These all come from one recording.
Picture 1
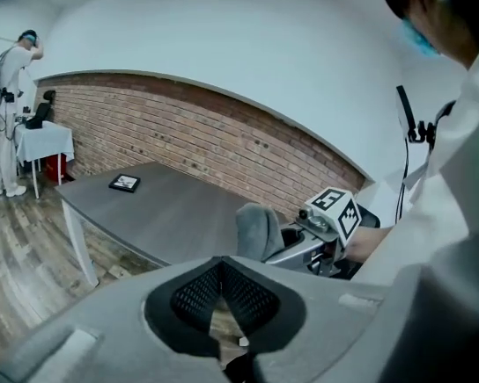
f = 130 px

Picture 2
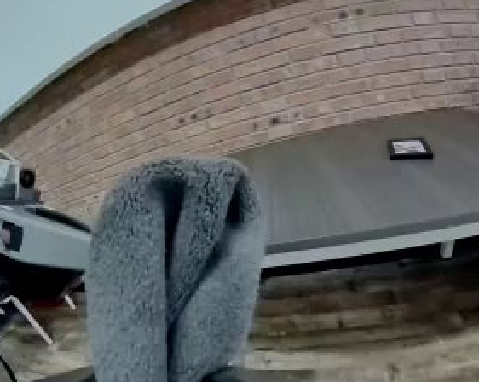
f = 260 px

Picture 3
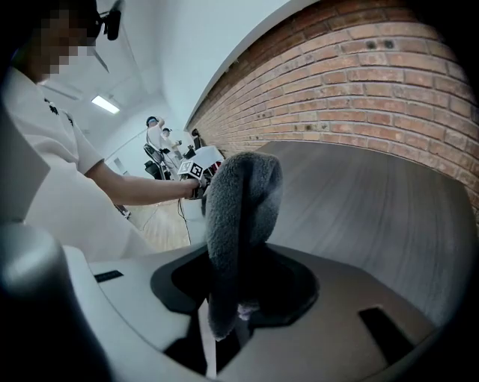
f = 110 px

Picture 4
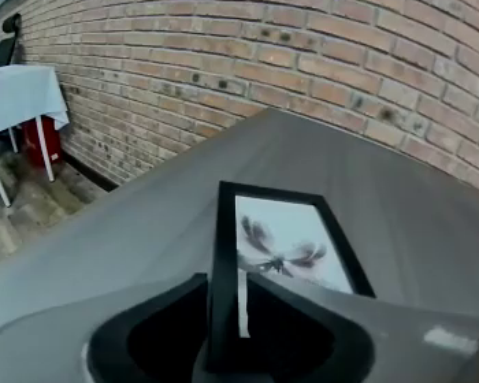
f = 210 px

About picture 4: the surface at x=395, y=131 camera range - 503 millimeters.
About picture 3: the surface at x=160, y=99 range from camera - 2678 millimeters.
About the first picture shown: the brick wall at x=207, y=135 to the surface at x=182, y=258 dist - 886 millimeters.
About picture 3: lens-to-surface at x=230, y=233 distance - 71 millimeters.
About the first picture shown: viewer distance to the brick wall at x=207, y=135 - 962 millimeters.
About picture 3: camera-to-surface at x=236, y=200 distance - 72 millimeters.
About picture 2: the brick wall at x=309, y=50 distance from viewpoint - 1100 millimeters.
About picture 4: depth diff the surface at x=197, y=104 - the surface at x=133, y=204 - 514 millimeters.
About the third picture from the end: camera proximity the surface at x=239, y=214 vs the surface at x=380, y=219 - The surface at x=239, y=214.
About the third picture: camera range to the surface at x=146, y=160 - 3167 millimeters.
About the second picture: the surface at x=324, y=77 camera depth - 1130 millimeters.
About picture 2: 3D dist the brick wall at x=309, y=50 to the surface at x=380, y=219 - 869 millimeters.
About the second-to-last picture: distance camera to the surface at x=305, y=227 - 263 millimeters.
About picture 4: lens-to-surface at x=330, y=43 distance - 458 millimeters.
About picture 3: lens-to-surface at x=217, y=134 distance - 1701 millimeters.
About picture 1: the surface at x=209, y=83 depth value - 742 millimeters.
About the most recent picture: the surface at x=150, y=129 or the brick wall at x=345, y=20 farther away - The surface at x=150, y=129.
